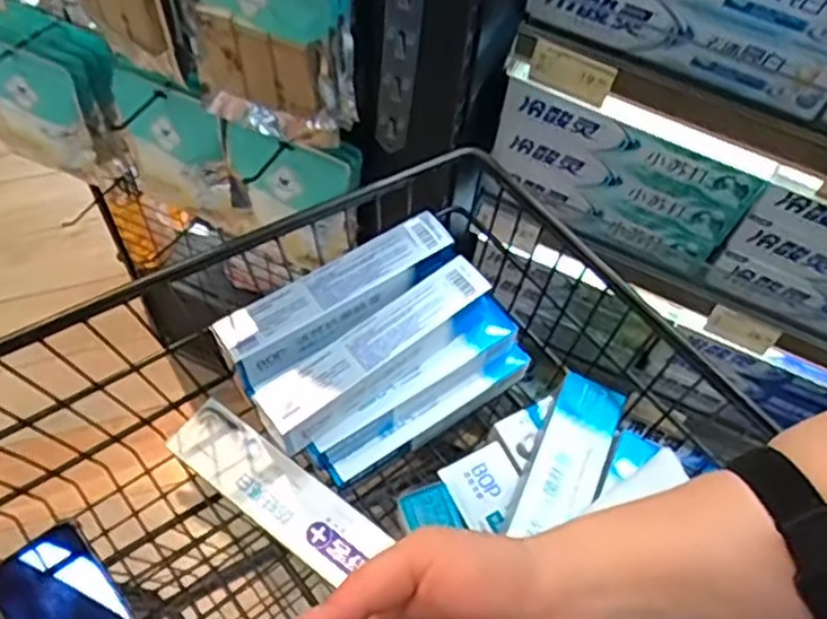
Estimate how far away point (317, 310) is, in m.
0.581
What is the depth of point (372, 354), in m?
0.562
